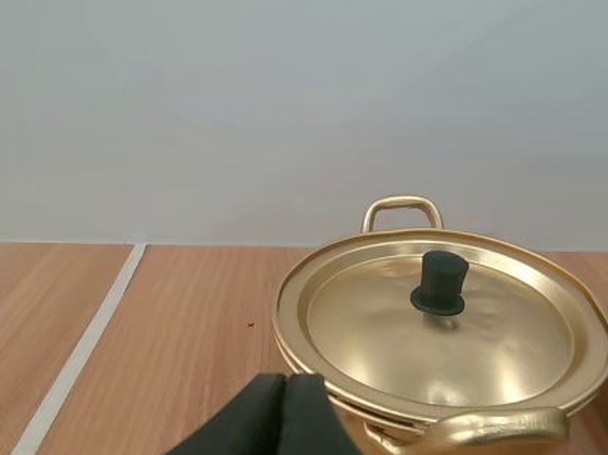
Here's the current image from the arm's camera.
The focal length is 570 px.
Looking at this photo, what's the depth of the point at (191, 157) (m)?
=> 0.467 meters
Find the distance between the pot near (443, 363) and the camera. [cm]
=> 24.4 centimeters
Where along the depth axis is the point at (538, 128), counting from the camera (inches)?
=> 17.5 inches
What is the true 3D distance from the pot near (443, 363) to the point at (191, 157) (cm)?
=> 29.2 centimeters
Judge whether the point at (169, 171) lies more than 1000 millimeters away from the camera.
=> nope
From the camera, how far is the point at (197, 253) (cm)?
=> 49.0 centimeters
